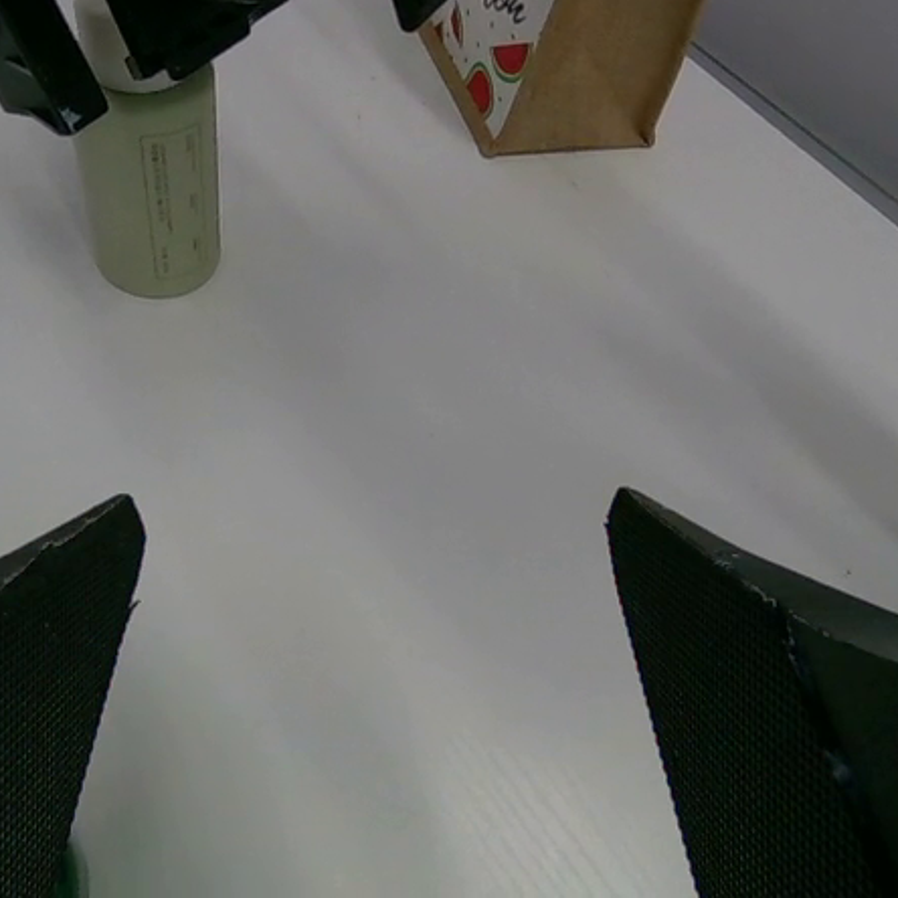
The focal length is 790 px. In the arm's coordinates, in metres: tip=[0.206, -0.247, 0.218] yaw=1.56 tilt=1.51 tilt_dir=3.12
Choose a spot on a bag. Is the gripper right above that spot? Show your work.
Bag: pixel (567, 63)
Where the gripper would land: (303, 760)
Error right in the picture ≈ 0.143 m
Error up in the picture ≈ 0.407 m
Picture right, in the arm's axes = (cos(yaw), sin(yaw)) = (cos(1.56), sin(1.56)) = (0.011, 1.000)
Picture up, in the arm's axes = (-sin(yaw), cos(yaw)) = (-1.000, 0.011)
Move = error right × picture right + error up × picture up = 0.143 × (0.011, 1.000) + 0.407 × (-1.000, 0.011) = (-0.405, 0.147) m
Target = tip + move = (0.206, -0.247) + (-0.405, 0.147) = (-0.199, -0.100) m
Distance to move = √((-0.405)² + 0.147²) = 0.431 m
Lined up (within 0.02 m)? 0.431 ≥ 0.02, so no
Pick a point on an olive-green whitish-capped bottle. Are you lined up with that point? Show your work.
Olive-green whitish-capped bottle: pixel (148, 158)
Where the gripper would land: (303, 760)
Error right in the picture ≈ -0.086 m
Error up in the picture ≈ 0.225 m
Picture right, in the arm's axes = (cos(yaw), sin(yaw)) = (cos(1.56), sin(1.56)) = (0.011, 1.000)
Picture up, in the arm's axes = (-sin(yaw), cos(yaw)) = (-1.000, 0.011)
Move = error right × picture right + error up × picture up = -0.086 × (0.011, 1.000) + 0.225 × (-1.000, 0.011) = (-0.226, -0.084) m
Target = tip + move = (0.206, -0.247) + (-0.226, -0.084) = (-0.020, -0.331) m
Distance to move = √((-0.226)² + (-0.084)²) = 0.241 m
Lined up (within 0.02 m)? 0.241 ≥ 0.02, so no
